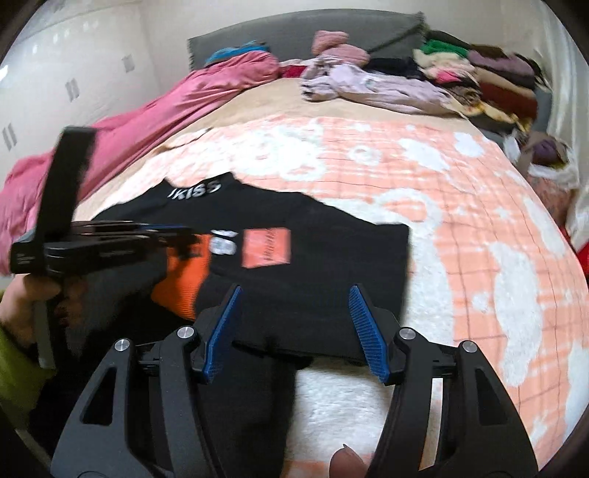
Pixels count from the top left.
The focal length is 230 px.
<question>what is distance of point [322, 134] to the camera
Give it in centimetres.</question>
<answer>46.2 cm</answer>
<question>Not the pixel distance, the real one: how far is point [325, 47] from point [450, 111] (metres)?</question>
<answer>1.200 m</answer>
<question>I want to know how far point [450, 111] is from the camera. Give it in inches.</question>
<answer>21.2 in</answer>
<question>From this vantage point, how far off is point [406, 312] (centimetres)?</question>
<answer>17.4 cm</answer>
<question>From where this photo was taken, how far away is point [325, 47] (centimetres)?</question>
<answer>122.1 cm</answer>
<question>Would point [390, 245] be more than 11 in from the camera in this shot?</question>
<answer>nope</answer>
